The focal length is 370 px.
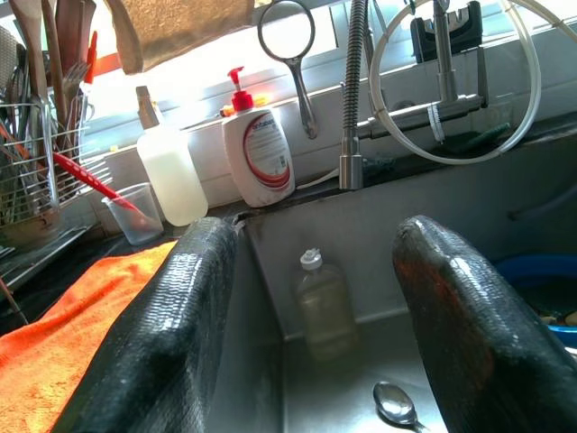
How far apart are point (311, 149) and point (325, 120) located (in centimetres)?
4.9

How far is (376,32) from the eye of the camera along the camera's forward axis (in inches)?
18.54

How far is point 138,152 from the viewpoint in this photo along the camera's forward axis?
1.690ft

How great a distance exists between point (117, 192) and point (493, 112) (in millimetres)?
566

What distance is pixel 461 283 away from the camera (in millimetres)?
66

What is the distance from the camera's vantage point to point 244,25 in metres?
0.503

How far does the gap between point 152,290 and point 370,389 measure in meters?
0.467

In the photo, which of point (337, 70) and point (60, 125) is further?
point (337, 70)

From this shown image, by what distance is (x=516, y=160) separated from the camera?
1.620 feet

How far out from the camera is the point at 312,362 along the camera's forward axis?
0.526 metres

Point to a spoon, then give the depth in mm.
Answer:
(396, 403), 424 mm

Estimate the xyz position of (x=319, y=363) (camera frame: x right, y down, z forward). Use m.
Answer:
(0.041, 0.217, 0.523)

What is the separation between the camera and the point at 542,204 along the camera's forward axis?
515 millimetres

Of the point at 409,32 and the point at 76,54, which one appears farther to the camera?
the point at 409,32

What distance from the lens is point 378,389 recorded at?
447 millimetres

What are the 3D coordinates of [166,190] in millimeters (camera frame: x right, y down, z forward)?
(-186, -37, 528)

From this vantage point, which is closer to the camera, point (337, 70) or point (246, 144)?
point (246, 144)

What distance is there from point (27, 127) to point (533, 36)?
67.4cm
